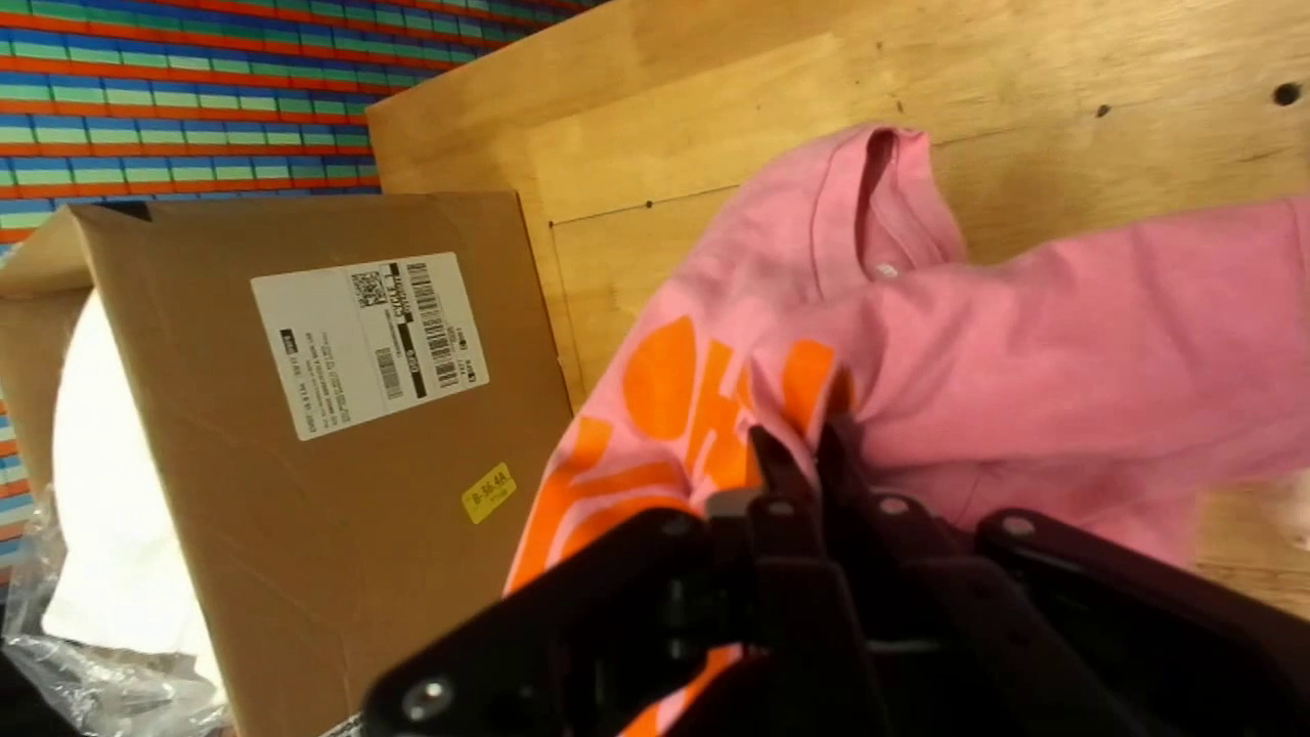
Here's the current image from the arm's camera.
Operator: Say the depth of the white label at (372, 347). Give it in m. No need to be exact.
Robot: 0.50 meters.
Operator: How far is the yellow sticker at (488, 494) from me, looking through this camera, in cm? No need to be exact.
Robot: 56 centimeters.
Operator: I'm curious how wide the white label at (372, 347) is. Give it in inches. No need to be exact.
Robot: 4 inches.
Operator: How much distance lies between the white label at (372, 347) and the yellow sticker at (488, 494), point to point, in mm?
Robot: 140 millimeters.
